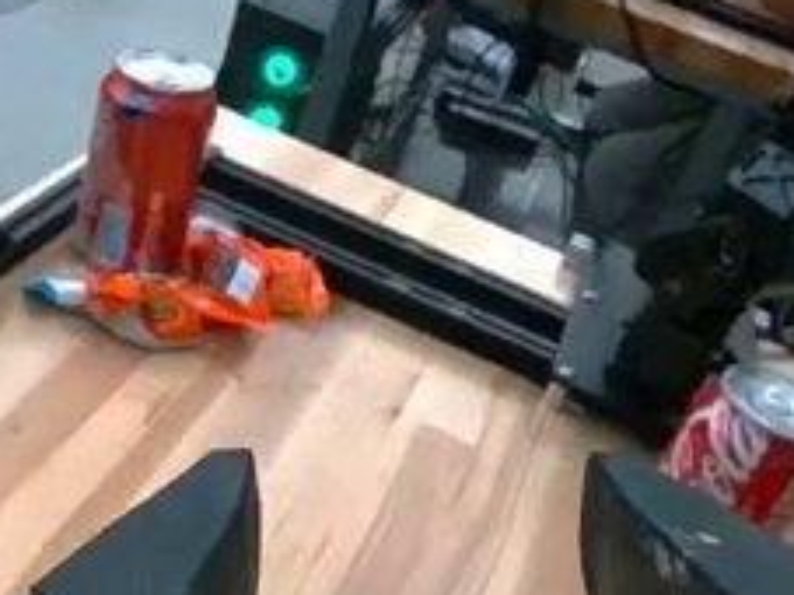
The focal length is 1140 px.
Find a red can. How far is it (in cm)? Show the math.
Position in the image: (148, 141)
Endpoints: (88, 150), (197, 172)
Size in pixels = sqrt((197 - 88)^2 + (172 - 150)^2) = 111 px
True size: about 6.2 cm
Distance = focal length * true size / size in pixels = 1140 * 6.2 / 111 = 63.7 cm
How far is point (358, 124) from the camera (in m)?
2.39
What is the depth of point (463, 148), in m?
2.77
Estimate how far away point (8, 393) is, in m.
0.56
